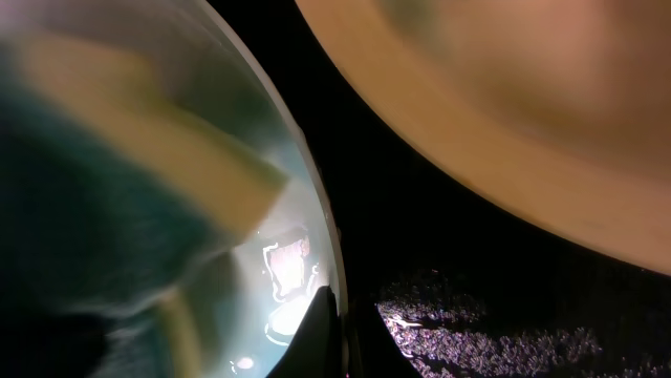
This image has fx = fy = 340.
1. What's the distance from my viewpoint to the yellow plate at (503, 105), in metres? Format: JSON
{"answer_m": 0.067}
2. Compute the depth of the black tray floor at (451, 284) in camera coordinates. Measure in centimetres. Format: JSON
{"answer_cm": 8.8}
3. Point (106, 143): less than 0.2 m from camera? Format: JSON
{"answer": true}
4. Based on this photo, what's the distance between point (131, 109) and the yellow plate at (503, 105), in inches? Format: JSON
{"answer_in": 4.0}
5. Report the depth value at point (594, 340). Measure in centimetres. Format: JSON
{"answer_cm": 8.0}
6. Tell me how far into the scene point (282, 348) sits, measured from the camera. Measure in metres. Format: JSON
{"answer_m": 0.105}
